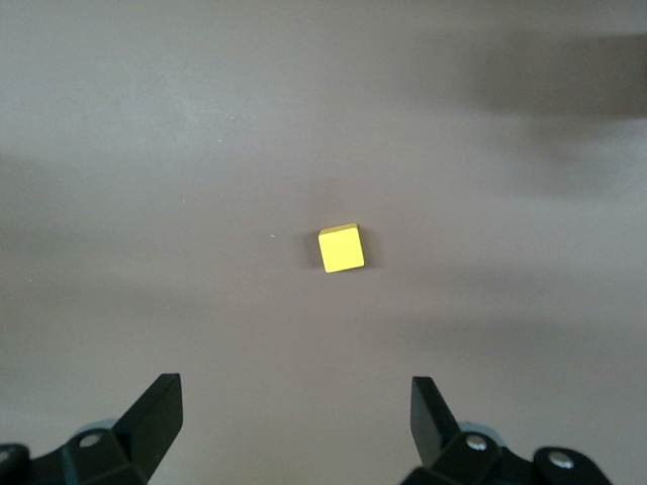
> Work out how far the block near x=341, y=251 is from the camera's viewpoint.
48.3 centimeters
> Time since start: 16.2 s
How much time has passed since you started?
16.2 seconds
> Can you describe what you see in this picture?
A small yellow block sits on a plain grey surface, with two black gripper fingers showing at the bottom corners.
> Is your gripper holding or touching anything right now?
No, my gripper is open and isn't holding or touching any object.
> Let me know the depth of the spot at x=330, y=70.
49.3 centimeters
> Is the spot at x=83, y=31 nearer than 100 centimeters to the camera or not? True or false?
true
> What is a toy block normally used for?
It is normally used for stacking and building things in play.
